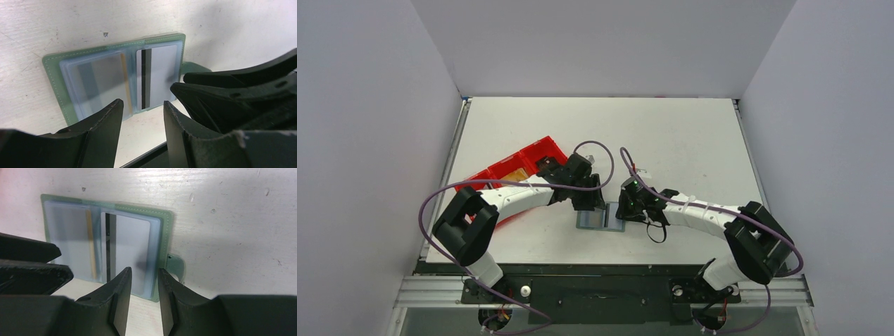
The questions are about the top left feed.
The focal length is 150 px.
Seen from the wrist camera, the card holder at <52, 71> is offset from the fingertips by 8 centimetres left.
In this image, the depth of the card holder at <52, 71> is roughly 14 centimetres.
